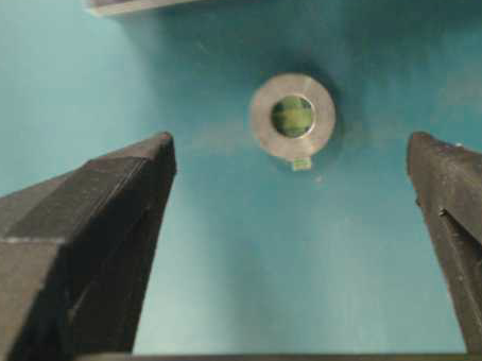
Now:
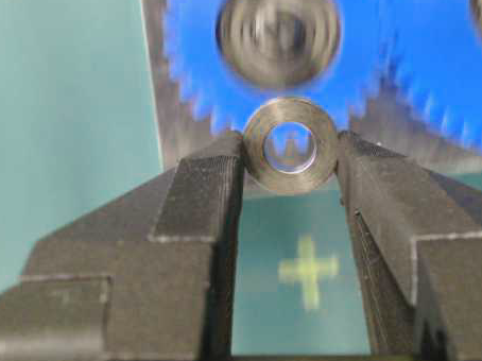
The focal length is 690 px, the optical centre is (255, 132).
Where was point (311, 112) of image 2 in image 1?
moved
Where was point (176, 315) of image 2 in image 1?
on the gripper
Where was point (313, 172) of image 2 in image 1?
moved
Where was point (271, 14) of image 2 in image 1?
out of view
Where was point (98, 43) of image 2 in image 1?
out of view
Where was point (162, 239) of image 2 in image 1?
on the gripper
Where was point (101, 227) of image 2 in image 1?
on the gripper
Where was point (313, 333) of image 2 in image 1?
[312, 207]
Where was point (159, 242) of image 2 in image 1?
on the gripper
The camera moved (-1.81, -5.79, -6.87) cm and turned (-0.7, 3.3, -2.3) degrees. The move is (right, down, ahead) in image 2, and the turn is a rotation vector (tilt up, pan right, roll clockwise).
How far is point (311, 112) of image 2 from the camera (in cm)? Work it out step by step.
Same point in image 1: it moved, so can't triangulate
Estimated depth ≈ 16.3 cm
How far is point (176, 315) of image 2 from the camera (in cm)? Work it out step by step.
Same point in image 1: it moves with the camera, so can't triangulate
Estimated depth ≈ 7.5 cm
